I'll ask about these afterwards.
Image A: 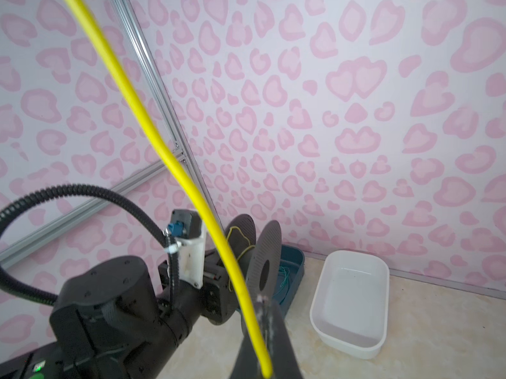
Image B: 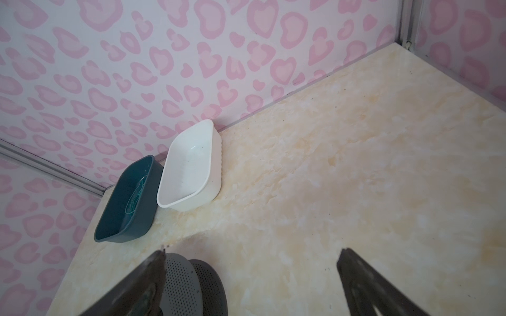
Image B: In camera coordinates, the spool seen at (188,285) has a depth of 0.272 meters.
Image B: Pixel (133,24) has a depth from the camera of 0.399 meters.
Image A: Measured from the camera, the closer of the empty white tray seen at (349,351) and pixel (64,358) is pixel (64,358).
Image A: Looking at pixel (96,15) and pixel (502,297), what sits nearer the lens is pixel (502,297).
